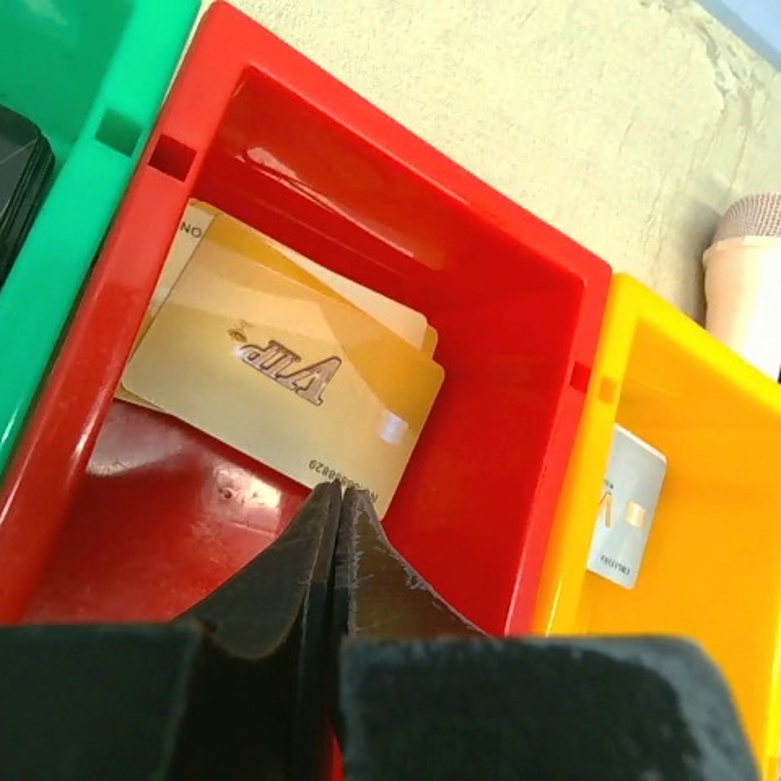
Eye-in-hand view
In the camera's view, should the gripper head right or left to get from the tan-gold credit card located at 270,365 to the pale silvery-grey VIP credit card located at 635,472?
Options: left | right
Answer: right
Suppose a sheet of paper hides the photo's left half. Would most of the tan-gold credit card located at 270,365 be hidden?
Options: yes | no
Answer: yes
